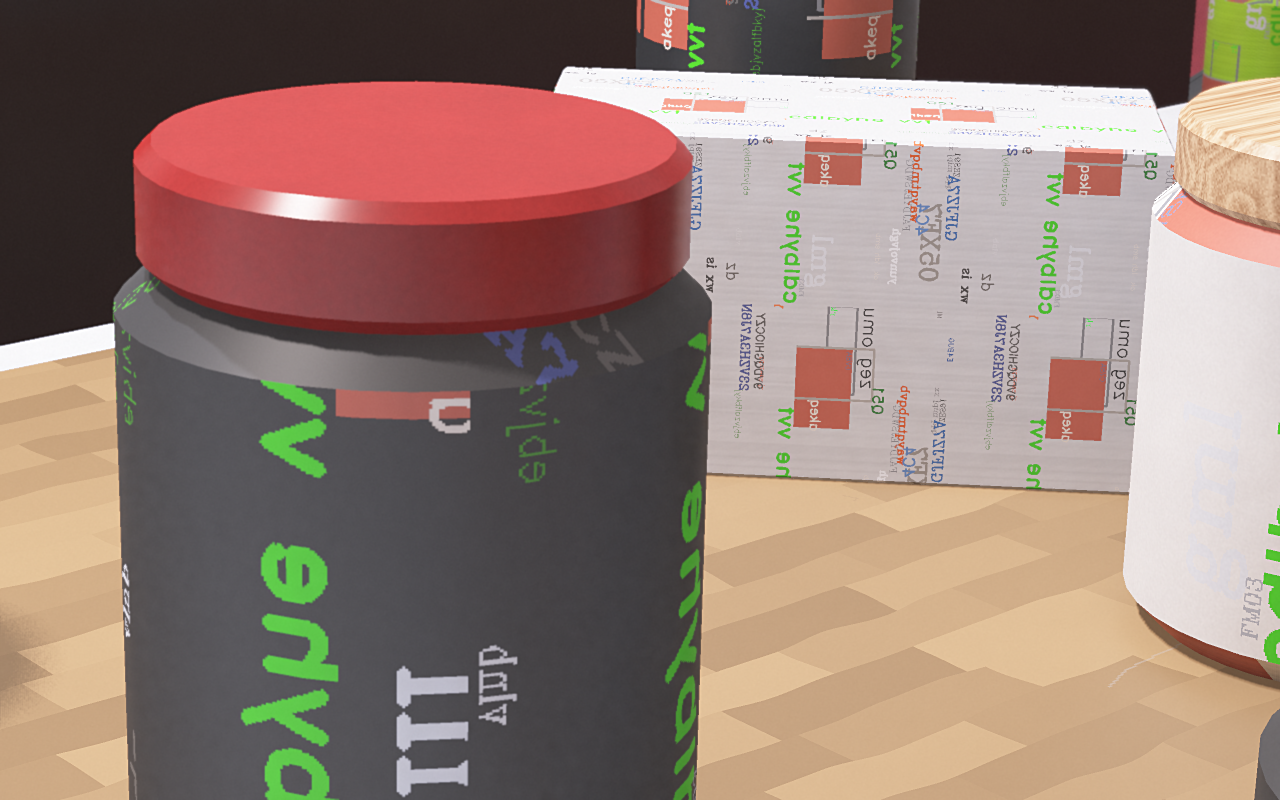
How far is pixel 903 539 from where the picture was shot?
2.027 ft

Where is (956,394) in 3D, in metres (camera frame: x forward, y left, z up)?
(0.642, -0.069, 0.001)

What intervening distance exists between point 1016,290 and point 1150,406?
7.9 centimetres

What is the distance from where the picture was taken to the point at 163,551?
0.341 m

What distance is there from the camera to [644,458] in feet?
1.109

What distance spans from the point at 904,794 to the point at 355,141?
19.9 centimetres

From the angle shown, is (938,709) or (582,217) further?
(938,709)

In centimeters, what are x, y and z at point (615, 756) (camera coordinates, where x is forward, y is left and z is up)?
(34.6, 0.3, -4.2)

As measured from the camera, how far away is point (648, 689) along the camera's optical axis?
348 mm

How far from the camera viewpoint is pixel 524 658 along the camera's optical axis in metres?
0.335

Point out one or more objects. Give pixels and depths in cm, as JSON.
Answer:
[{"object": "box", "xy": [915, 272], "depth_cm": 63.4}]

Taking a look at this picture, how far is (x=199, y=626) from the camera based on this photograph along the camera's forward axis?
0.339 metres

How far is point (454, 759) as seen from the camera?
0.336 metres

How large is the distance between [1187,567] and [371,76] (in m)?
0.674

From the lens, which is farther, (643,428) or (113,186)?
(113,186)

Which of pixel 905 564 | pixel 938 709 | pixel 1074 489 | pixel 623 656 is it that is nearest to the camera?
pixel 623 656

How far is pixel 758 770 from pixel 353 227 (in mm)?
214

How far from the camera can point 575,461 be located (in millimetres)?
330
